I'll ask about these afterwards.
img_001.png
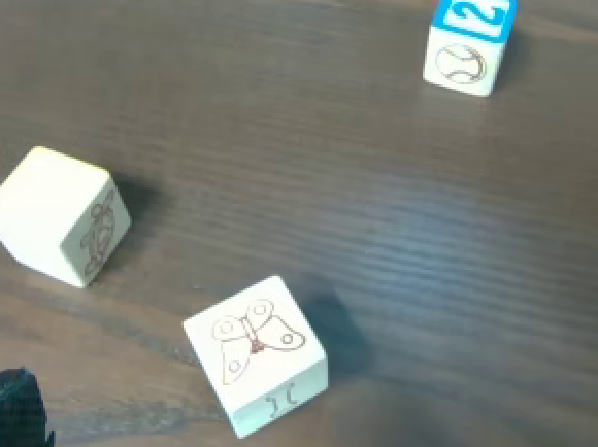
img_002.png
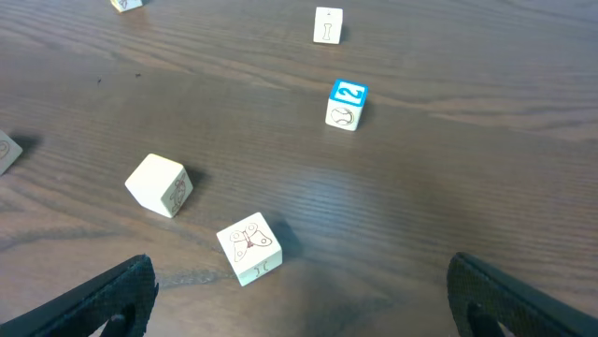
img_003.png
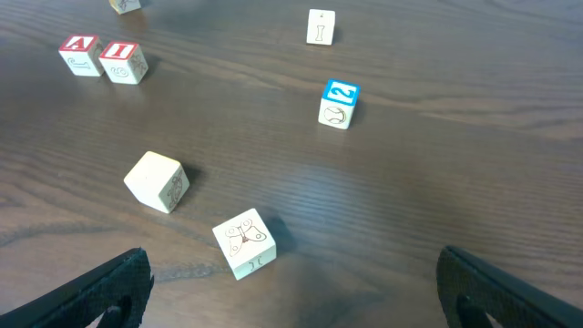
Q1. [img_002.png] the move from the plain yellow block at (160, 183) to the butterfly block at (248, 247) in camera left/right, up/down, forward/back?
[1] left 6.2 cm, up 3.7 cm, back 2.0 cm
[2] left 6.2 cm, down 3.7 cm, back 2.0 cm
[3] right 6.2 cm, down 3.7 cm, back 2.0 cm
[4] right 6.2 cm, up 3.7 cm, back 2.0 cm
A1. [3]

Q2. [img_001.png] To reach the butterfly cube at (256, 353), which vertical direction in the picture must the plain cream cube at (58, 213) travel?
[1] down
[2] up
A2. [1]

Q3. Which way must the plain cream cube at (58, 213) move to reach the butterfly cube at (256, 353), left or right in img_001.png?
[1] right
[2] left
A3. [1]

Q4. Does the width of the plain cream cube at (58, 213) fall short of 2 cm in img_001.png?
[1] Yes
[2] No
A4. [2]

